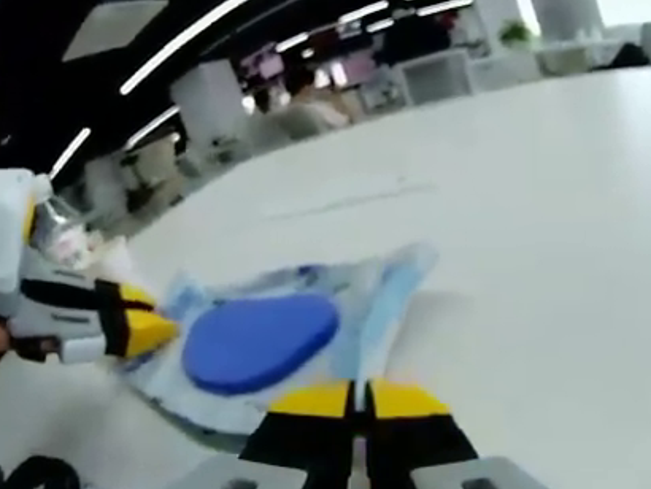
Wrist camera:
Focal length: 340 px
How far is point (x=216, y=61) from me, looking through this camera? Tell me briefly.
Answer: The depth at point (x=216, y=61) is 184.0 inches.
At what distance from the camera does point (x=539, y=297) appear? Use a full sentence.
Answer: Relative to the camera, point (x=539, y=297) sits at a depth of 5.3 inches.
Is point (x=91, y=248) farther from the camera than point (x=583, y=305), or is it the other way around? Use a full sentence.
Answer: Of point (x=91, y=248) and point (x=583, y=305), the one sitting further away is point (x=91, y=248).
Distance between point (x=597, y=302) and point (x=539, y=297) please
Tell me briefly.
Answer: As the crow flies, point (x=597, y=302) to point (x=539, y=297) is 1.2 inches.
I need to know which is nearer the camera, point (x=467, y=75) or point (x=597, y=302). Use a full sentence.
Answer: Checking point (x=467, y=75) against point (x=597, y=302), the one with less depth is point (x=597, y=302).
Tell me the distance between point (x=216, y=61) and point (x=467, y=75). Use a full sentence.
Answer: Point (x=467, y=75) lies at a distance from point (x=216, y=61) of about 174.3 inches.
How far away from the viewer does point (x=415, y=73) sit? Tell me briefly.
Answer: Point (x=415, y=73) lies at roughly 68.8 inches from the camera.
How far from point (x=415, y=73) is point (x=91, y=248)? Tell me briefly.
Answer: From point (x=91, y=248) to point (x=415, y=73) it is 76.2 inches.
